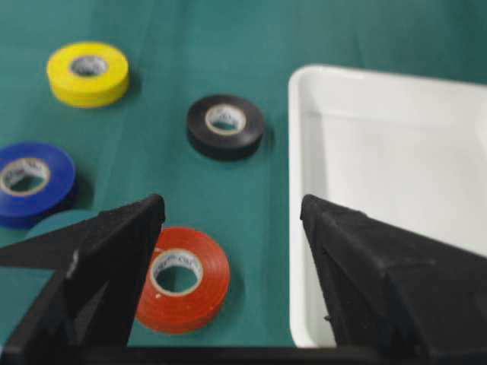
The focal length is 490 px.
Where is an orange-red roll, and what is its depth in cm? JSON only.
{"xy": [164, 311], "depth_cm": 32.6}
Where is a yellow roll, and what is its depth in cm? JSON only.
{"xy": [87, 71], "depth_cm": 48.1}
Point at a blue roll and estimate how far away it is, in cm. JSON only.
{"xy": [44, 161], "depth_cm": 39.5}
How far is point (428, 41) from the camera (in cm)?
59.9
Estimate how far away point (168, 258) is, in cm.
35.9
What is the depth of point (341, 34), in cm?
58.6
